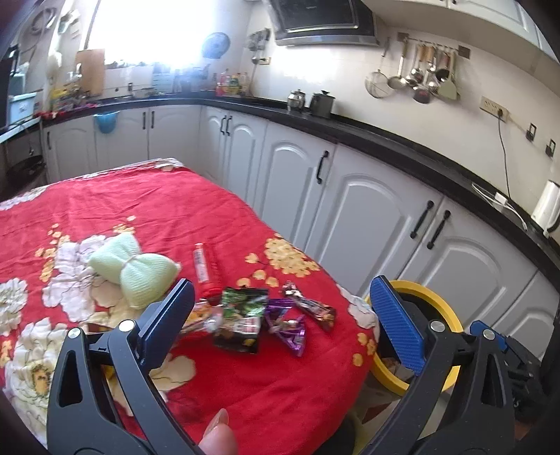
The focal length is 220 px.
depth of the red flowered tablecloth near 147,210: 36.2 centimeters
the dark green packet near 240,317 / the red tube near 207,268 distance: 8.1 centimeters
distance from camera to the pale green bow-shaped cloth near 131,268: 21.0 centimeters
